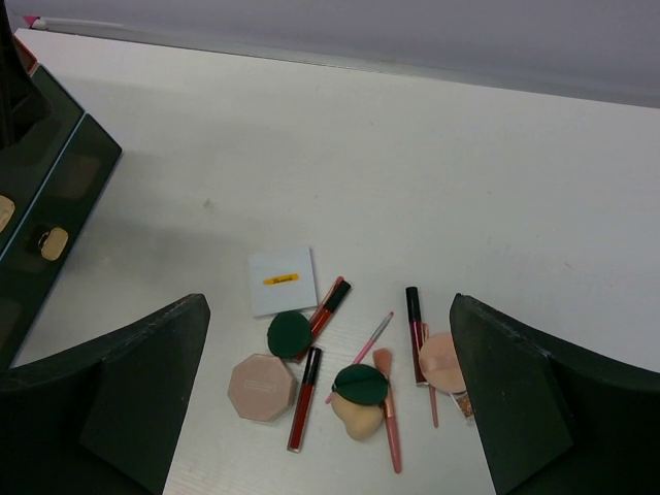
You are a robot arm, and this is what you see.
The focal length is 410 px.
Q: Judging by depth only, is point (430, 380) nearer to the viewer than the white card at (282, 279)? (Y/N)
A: Y
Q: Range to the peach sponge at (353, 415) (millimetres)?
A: 379 mm
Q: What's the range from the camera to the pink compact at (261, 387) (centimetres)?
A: 40.5 cm
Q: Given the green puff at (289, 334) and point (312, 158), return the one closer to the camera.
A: the green puff at (289, 334)
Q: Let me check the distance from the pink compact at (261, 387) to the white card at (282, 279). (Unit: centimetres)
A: 12.0 cm
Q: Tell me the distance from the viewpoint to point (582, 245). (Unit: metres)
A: 0.454 m
